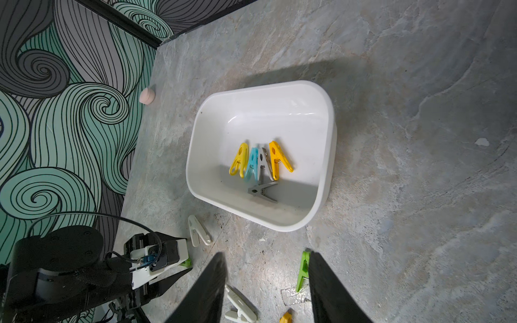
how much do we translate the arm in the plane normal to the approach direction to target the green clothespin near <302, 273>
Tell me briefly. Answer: 5 centimetres to the right and 14 centimetres down.
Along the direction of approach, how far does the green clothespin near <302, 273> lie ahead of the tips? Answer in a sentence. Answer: The green clothespin near <302, 273> is 9 centimetres ahead.
